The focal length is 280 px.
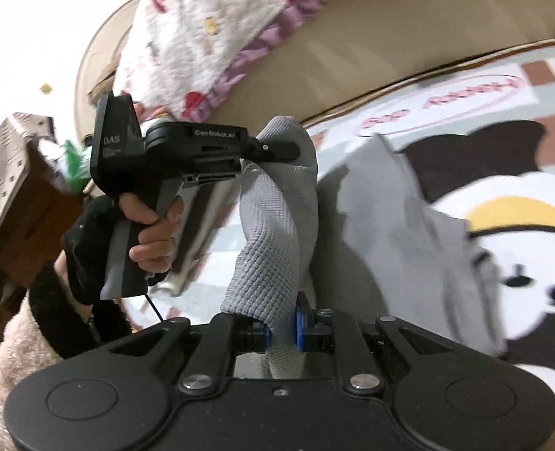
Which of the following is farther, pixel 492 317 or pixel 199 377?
pixel 492 317

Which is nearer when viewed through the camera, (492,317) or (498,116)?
(492,317)

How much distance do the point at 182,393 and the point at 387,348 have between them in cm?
6.0

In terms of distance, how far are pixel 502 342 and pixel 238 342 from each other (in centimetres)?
16.1

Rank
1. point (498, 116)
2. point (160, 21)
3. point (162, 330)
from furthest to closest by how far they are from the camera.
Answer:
1. point (160, 21)
2. point (498, 116)
3. point (162, 330)

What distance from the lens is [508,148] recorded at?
0.195 meters

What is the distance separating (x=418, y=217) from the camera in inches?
9.12

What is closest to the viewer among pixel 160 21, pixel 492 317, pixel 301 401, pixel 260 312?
pixel 301 401

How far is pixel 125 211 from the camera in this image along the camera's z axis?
210mm

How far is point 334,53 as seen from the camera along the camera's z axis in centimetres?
44.2

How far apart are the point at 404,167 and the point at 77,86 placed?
1620 millimetres

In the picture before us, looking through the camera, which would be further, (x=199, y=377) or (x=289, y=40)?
(x=289, y=40)

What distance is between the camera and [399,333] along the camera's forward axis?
0.077m

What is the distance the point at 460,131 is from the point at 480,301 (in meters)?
0.202

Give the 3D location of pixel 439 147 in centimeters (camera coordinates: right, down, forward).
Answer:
(17.9, -8.8, 26.7)

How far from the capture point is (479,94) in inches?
10.10

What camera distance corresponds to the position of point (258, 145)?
0.249 meters

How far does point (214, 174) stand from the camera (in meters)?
0.266

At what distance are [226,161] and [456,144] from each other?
243 mm

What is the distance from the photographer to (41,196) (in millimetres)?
665

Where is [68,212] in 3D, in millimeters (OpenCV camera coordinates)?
(-675, -47, 727)

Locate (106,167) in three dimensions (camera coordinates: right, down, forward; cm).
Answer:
(-13.5, -4.7, 19.1)

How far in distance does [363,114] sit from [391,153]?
0.164m
